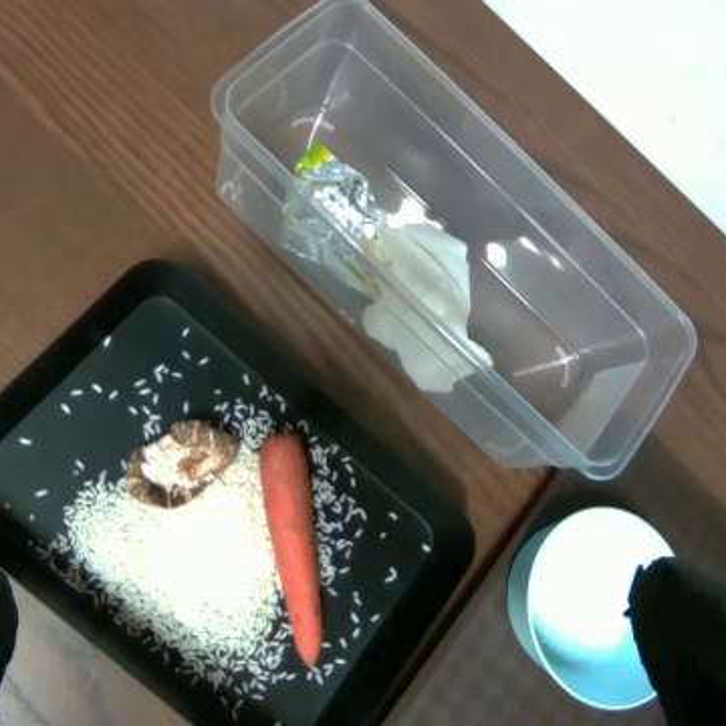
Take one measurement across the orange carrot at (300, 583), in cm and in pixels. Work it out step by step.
True size ~ 13.7 cm
Opposite edges: (279, 434), (312, 665)
Size in pixels = sqrt((312 - 279)**2 + (665 - 434)**2) = 233 px
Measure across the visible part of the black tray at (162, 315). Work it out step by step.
True size ~ 28.6 cm
Opposite edges: (31, 366), (397, 671)
Size in pixels = sqrt((397 - 31)**2 + (671 - 366)**2) = 476 px
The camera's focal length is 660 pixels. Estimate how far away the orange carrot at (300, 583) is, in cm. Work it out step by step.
Distance = focal length * true size / size in pixels = 660 * 13.7 / 233 = 38.8 cm
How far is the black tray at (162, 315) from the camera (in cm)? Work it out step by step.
Distance = focal length * true size / size in pixels = 660 * 28.6 / 476 = 39.7 cm
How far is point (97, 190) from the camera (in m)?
0.429
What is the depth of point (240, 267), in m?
0.444
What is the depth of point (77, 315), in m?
0.406
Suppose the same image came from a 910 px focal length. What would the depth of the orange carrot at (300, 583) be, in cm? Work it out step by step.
Distance = focal length * true size / size in pixels = 910 * 13.7 / 233 = 53.5 cm
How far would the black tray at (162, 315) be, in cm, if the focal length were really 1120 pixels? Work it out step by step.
Distance = focal length * true size / size in pixels = 1120 * 28.6 / 476 = 67.3 cm
